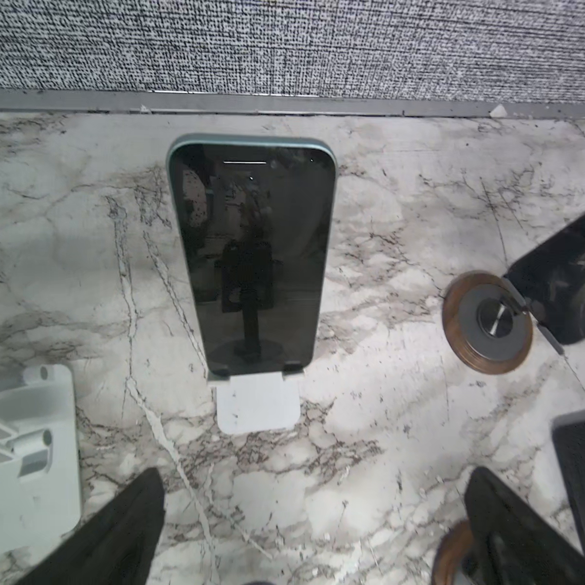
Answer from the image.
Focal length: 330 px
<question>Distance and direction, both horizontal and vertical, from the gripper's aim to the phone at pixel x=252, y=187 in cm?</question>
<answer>left by 2.4 cm, up by 6.4 cm</answer>
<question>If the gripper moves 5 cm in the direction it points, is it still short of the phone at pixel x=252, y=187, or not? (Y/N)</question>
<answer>Y</answer>
